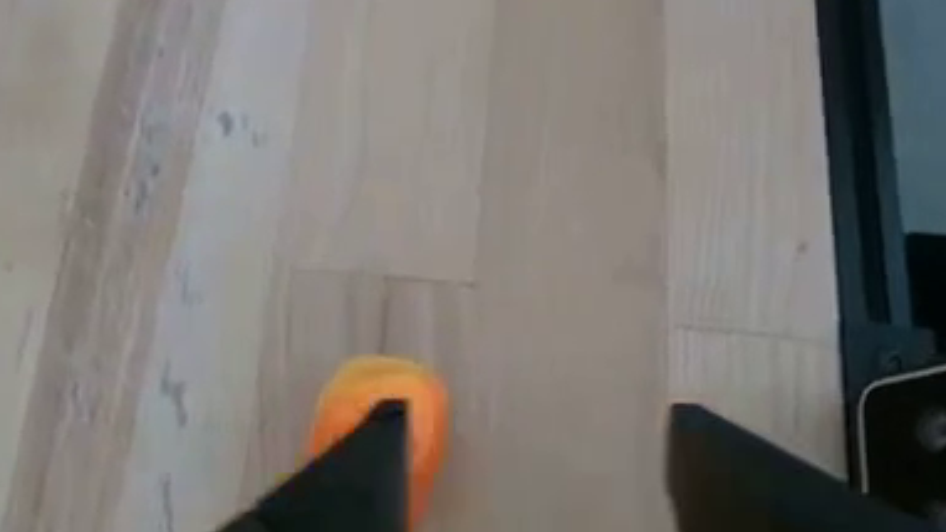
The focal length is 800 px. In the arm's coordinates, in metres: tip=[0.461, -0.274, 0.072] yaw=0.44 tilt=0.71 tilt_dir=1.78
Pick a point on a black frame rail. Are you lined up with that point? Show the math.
Black frame rail: pixel (850, 134)
Spot straight below the gripper: (450, 482)
Error right in the picture ≈ 0.105 m
Error up in the picture ≈ 0.090 m
Picture right, in the arm's axes = (cos(yaw), sin(yaw)) = (cos(0.44), sin(0.44)) = (0.905, 0.426)
Picture up, in the arm's axes = (-sin(yaw), cos(yaw)) = (-0.426, 0.905)
Move = error right * picture right + error up * picture up = 0.105 * (0.905, 0.426) + 0.090 * (-0.426, 0.905) = (0.057, 0.126) m
New position = tip + move = (0.461, -0.274) + (0.057, 0.126) = (0.518, -0.148) m
Length of the move = sqrt(0.057^2 + 0.126^2) = 0.138 m
Lined up (within 0.02 m)? 0.138 >= 0.02, so no
